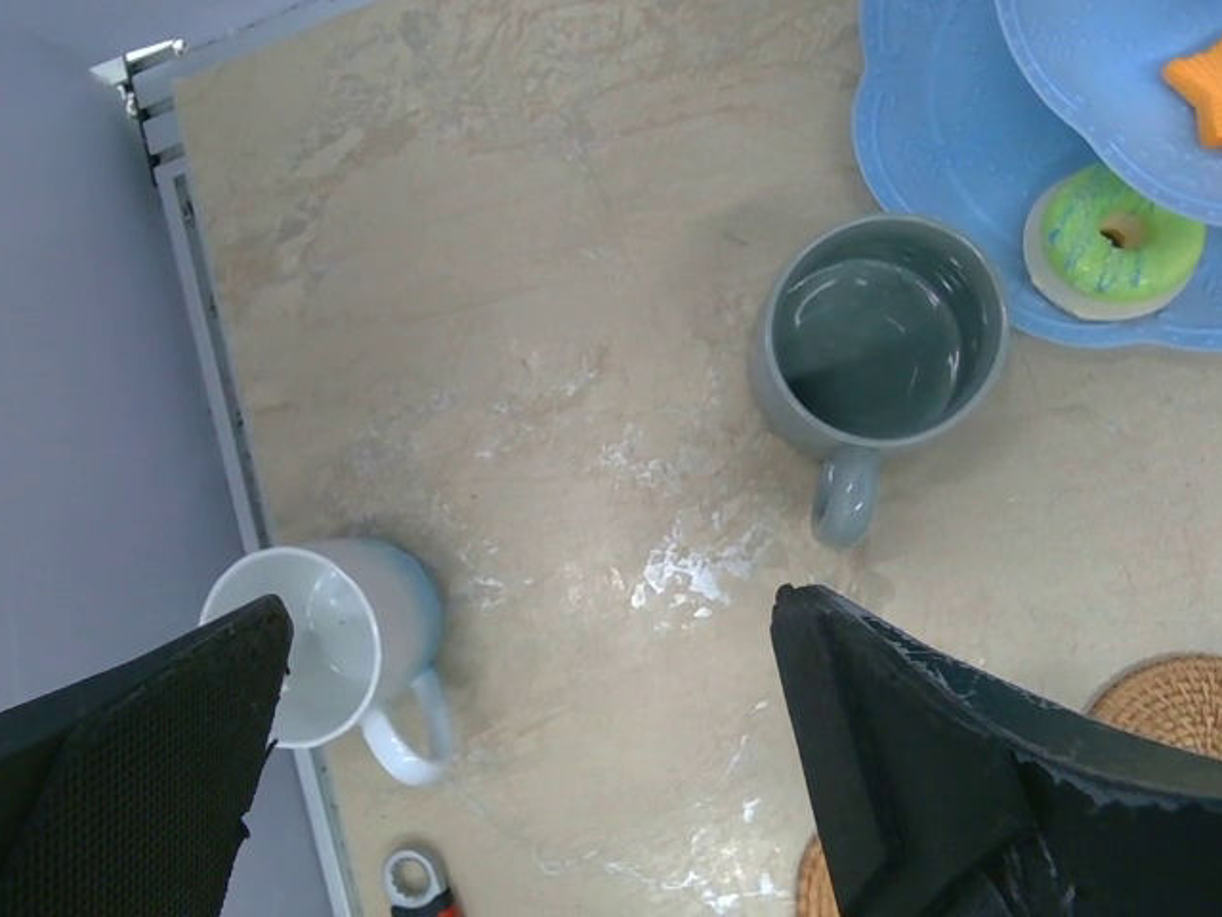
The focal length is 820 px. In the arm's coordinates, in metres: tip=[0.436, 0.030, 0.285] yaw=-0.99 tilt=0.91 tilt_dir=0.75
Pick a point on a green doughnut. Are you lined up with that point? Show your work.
Green doughnut: pixel (1123, 247)
Where the gripper would land if lowered vertically: (679, 549)
Gap right in the image ≈ 0.190 m
Gap up in the image ≈ 0.130 m
Image right, in the arm's axes = (cos(yaw), sin(yaw)) = (cos(-0.99), sin(-0.99)) = (0.549, -0.836)
Image up, in the arm's axes = (-sin(yaw), cos(yaw)) = (0.836, 0.549)
Move = gap right · image right + gap up · image up = 0.190 · (0.549, -0.836) + 0.130 · (0.836, 0.549) = (0.213, -0.087) m
Target = tip + move = (0.436, 0.030) + (0.213, -0.087) = (0.649, -0.057) m
Distance to move = √(0.213² + (-0.087)²) = 0.230 m
Lined up (within 0.02 m)? 0.230 ≥ 0.02, so no
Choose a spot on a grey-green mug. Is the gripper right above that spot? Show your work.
Grey-green mug: pixel (881, 333)
Where the gripper would land if lowered vertically: (679, 549)
Gap right in the image ≈ 0.096 m
Gap up in the image ≈ 0.103 m
Image right, in the arm's axes = (cos(yaw), sin(yaw)) = (cos(-0.99), sin(-0.99)) = (0.549, -0.836)
Image up, in the arm's axes = (-sin(yaw), cos(yaw)) = (0.836, 0.549)
Move = gap right · image right + gap up · image up = 0.096 · (0.549, -0.836) + 0.103 · (0.836, 0.549) = (0.139, -0.024) m
Target = tip + move = (0.436, 0.030) + (0.139, -0.024) = (0.575, 0.006) m
Distance to move = √(0.139² + (-0.024)²) = 0.141 m
Lined up (within 0.02 m)? 0.141 ≥ 0.02, so no
